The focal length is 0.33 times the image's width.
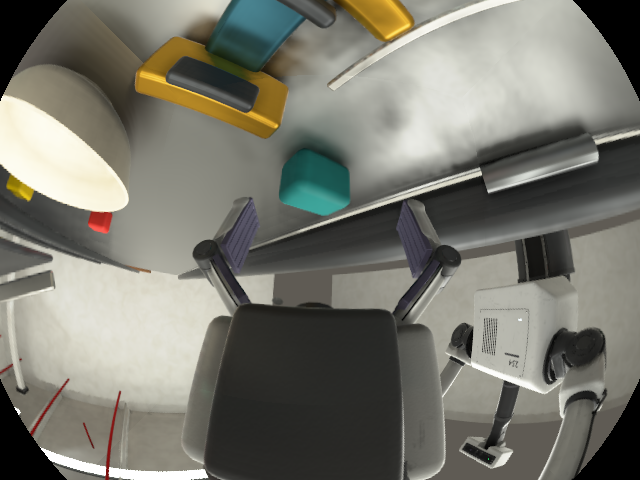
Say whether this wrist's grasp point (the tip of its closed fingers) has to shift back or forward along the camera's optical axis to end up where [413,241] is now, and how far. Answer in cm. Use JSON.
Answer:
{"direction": "back", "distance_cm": 2.7}

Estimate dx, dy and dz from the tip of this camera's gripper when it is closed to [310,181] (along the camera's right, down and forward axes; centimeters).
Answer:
(-1.0, -1.4, -2.0)

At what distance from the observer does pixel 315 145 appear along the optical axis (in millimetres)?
121

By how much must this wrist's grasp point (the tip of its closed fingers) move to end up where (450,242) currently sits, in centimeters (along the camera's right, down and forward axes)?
(10.4, 2.1, 1.8)

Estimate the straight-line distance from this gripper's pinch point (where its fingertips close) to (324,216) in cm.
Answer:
10.5

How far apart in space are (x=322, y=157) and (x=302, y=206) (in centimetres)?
3.4

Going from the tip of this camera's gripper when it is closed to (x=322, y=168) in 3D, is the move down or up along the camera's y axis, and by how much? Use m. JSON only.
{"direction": "up", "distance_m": 0.025}

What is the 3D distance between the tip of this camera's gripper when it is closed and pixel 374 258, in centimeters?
10.2

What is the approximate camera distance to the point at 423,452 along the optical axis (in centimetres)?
2.7

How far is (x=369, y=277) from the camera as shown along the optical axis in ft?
24.65

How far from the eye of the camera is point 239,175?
154 mm

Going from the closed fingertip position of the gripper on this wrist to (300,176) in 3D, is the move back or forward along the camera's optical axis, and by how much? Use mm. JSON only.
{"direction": "back", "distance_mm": 22}

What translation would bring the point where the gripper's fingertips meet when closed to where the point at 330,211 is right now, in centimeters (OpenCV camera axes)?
(0.2, -0.1, 0.6)

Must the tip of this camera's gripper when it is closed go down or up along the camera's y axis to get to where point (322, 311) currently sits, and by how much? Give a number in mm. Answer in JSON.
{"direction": "down", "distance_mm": 32}

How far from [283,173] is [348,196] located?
0.147ft

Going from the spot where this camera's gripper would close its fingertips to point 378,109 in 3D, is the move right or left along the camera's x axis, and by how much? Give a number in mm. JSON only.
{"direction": "right", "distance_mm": 25}

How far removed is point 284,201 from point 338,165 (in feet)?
0.14

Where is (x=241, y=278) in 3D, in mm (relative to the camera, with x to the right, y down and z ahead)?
(-2404, 1179, 6061)

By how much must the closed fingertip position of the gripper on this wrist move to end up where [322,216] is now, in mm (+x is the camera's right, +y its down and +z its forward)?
(-2, -8, 103)

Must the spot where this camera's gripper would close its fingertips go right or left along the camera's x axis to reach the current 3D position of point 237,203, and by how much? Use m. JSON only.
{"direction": "left", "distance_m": 0.056}
